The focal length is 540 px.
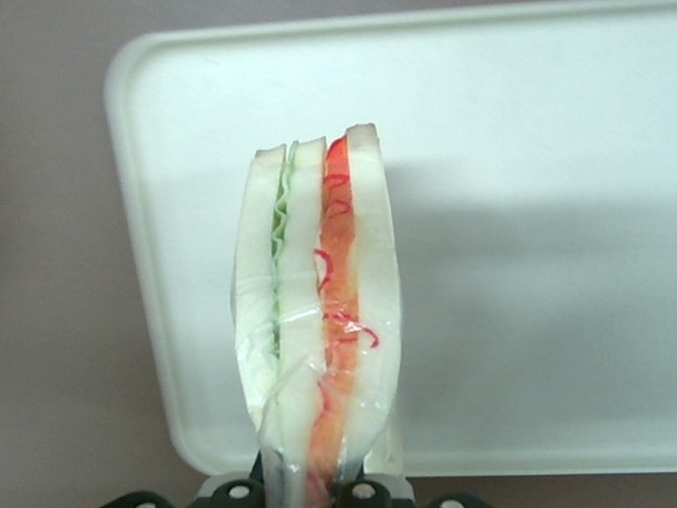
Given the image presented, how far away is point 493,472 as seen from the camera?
333mm

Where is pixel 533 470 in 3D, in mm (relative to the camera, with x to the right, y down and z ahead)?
(124, 138, 329)

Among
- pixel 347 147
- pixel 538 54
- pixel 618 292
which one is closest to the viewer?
pixel 347 147

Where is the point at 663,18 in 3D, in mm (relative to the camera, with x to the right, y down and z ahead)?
(159, -115, 259)

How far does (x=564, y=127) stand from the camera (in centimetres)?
27.6

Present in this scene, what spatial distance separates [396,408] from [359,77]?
194mm

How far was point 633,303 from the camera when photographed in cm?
29.6

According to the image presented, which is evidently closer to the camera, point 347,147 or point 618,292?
point 347,147

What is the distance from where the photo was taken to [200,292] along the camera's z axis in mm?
320

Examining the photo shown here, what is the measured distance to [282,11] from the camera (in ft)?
0.909

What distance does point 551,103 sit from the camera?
274mm

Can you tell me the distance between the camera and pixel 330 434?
13.7cm

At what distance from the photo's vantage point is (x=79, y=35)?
0.290m

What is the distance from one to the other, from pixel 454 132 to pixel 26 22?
0.232 meters

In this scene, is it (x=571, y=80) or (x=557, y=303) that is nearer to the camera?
(x=571, y=80)

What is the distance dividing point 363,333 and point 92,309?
24.5cm

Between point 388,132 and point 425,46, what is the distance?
0.046 meters

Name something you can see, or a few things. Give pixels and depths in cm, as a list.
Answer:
- sandwich (319, 340): 14.5 cm
